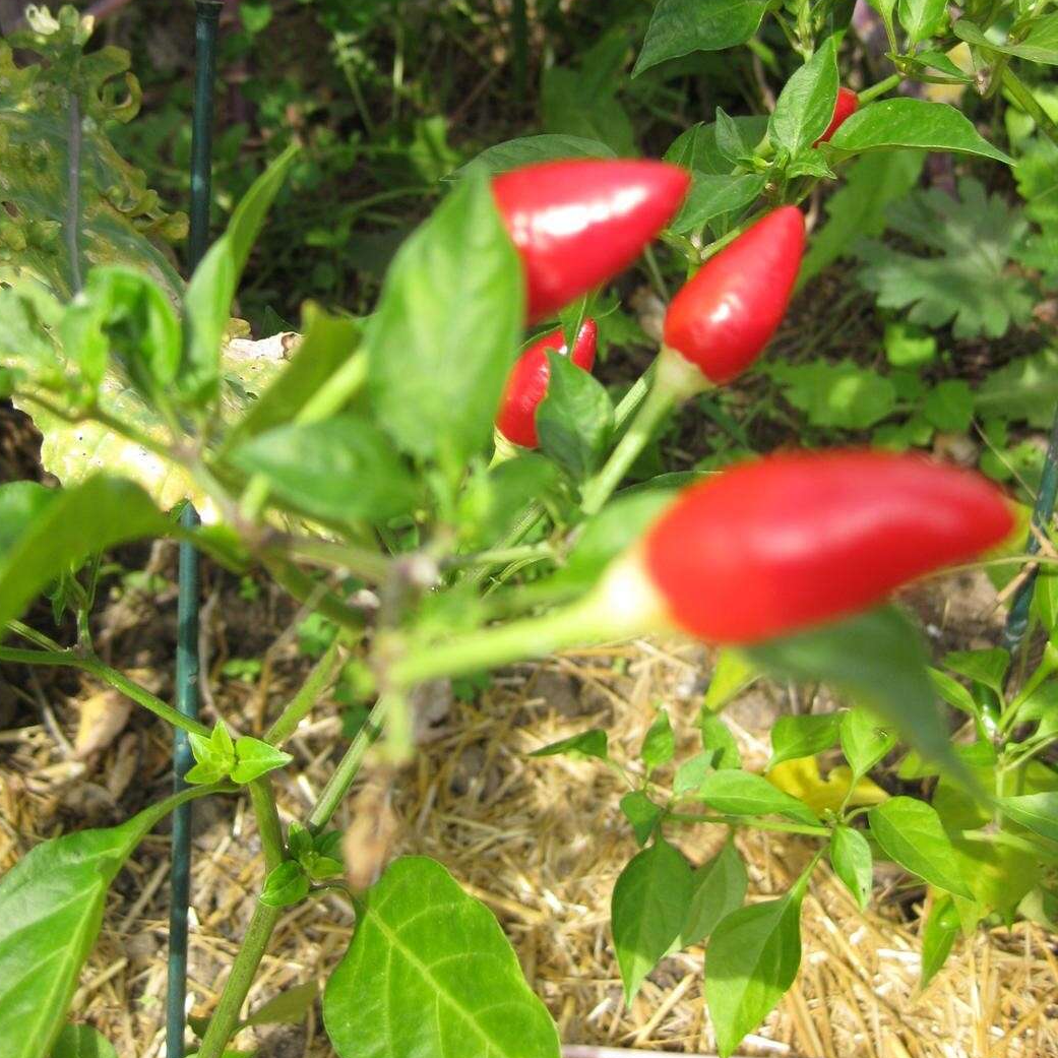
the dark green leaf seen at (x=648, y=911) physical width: 2.2 cm
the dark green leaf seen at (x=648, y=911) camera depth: 59.8 cm
